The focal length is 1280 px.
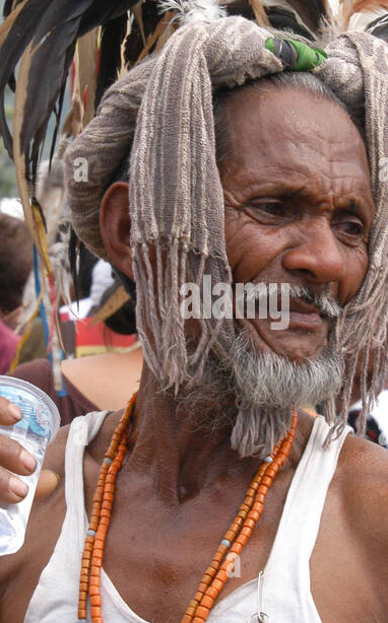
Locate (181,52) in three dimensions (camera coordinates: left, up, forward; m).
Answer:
(0.02, 0.38, 1.92)

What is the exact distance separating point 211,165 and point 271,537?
0.54 m

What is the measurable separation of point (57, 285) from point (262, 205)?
2.69ft

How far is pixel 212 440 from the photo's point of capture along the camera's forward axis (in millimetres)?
1968

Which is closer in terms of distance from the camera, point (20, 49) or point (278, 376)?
point (278, 376)

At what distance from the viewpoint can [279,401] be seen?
182 cm

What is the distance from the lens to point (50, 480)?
172 centimetres

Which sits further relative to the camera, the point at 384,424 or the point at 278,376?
the point at 384,424

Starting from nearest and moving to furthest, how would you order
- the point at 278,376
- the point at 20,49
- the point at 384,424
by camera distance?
1. the point at 278,376
2. the point at 20,49
3. the point at 384,424

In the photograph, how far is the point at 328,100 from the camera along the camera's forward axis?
1.96m

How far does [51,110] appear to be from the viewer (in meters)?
2.20

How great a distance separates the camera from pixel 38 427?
1.72m

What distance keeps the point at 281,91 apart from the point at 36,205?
1.95 ft

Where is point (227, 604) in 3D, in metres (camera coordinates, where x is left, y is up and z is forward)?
(-0.05, -0.41, 1.78)

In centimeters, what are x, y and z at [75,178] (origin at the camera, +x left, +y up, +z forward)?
(19, 22, 211)

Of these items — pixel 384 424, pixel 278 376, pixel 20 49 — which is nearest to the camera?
pixel 278 376

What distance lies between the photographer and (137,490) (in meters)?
1.99

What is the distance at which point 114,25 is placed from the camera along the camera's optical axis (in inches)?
91.1

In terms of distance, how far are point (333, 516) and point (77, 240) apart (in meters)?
1.02

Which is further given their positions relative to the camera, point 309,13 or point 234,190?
point 309,13

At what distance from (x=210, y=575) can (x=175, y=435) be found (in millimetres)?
266

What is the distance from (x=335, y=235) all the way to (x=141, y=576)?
0.58 metres

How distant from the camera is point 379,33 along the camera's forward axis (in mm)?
2241
